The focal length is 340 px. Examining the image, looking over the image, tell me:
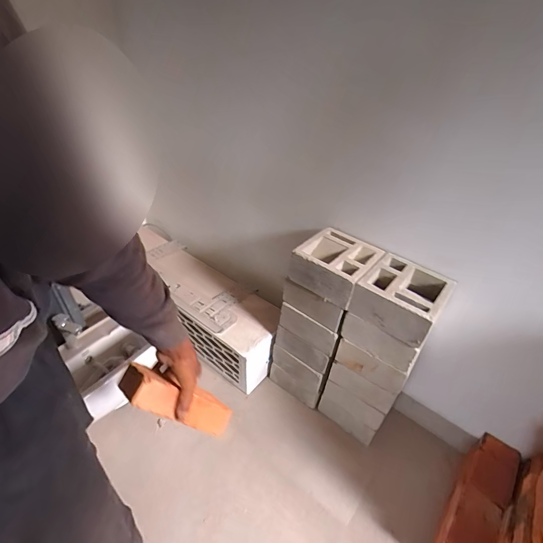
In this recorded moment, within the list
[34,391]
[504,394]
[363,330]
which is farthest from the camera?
[504,394]

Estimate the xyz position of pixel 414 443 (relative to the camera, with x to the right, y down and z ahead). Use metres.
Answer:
(0.462, 0.555, 1.111)

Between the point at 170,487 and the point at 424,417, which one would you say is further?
the point at 424,417

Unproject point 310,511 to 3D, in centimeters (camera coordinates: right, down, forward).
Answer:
(10.9, 67.2, 96.4)

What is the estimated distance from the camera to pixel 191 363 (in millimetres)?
558

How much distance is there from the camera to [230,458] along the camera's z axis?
1.049 metres

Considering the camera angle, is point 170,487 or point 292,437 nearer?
point 170,487

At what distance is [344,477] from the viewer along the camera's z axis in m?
1.037

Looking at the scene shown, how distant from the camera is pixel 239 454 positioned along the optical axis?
1.056 metres

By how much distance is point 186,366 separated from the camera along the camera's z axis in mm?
555

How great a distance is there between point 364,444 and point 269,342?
44.1cm

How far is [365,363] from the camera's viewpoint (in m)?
0.948

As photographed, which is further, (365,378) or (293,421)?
(293,421)

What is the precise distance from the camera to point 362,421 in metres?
1.066

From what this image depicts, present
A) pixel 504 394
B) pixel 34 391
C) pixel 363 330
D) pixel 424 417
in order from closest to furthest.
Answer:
pixel 34 391 < pixel 363 330 < pixel 504 394 < pixel 424 417

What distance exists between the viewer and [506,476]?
94.9 cm

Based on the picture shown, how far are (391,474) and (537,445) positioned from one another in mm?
403

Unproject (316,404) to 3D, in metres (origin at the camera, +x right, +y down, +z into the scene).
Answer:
(0.153, 0.450, 1.164)

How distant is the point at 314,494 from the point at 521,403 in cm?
64.4

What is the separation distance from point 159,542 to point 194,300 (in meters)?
0.694

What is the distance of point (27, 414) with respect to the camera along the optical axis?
368 millimetres

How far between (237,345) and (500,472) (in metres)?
0.831

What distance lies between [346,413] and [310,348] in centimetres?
25.0
